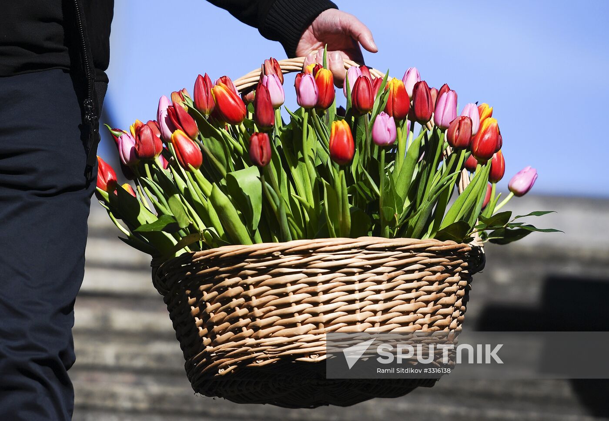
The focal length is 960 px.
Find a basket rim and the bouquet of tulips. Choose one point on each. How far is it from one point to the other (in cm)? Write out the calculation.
Basket rim: at (323, 248), depth: about 121.2 cm
Bouquet of tulips: at (312, 166), depth: about 132.1 cm
Difference across the image: about 11.0 cm
Depth difference = 132.1 - 121.2 = 10.9 cm
Distance = sqrt(difference across the image^2 + depth difference^2) = sqrt(11.0^2 + 10.9^2) = 15.5 cm
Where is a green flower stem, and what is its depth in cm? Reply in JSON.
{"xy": [382, 190], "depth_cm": 124.9}
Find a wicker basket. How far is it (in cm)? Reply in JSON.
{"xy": [306, 302], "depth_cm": 123.1}
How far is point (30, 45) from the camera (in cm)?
129.1
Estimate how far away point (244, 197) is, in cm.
127.1
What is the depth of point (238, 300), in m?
1.250
